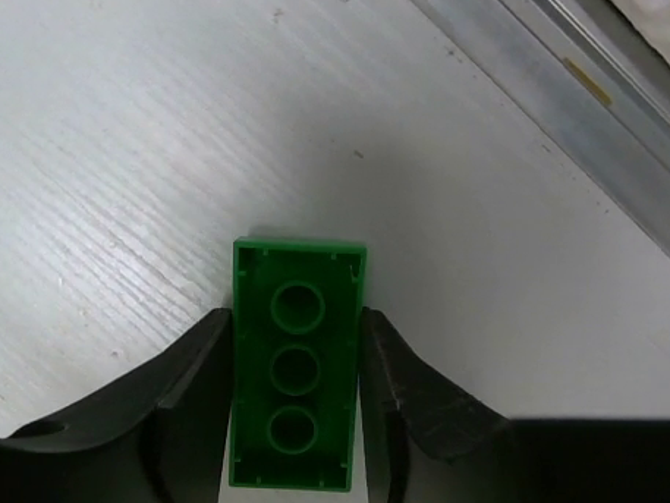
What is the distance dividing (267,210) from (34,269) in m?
0.063

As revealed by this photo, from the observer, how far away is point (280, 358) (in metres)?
0.141

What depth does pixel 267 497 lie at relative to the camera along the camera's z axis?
0.160m

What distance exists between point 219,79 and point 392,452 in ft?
0.326

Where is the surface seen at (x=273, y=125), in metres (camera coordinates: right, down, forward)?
(-0.015, -0.031, 0.143)

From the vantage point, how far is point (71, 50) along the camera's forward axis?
5.44 inches

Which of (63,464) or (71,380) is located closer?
(63,464)

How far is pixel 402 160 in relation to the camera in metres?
0.146

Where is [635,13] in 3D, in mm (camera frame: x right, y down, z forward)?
(71, -56, 138)

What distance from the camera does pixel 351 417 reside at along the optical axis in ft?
0.469

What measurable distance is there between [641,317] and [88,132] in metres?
0.152

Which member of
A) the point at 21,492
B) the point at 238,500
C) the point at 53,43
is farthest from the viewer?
the point at 238,500

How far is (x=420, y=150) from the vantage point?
0.146 m

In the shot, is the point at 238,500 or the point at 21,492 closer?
the point at 21,492

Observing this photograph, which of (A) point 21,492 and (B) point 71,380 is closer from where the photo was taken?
(A) point 21,492

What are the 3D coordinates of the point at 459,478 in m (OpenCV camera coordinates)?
(0.010, 0.018, 0.046)

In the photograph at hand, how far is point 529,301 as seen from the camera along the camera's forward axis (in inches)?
6.04

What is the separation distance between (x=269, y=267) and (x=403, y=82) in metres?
0.056

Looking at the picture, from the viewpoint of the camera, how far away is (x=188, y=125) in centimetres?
14.2

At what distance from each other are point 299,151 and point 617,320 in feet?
0.313

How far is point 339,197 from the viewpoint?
0.147m

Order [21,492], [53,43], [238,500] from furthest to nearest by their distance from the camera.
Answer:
[238,500] → [53,43] → [21,492]
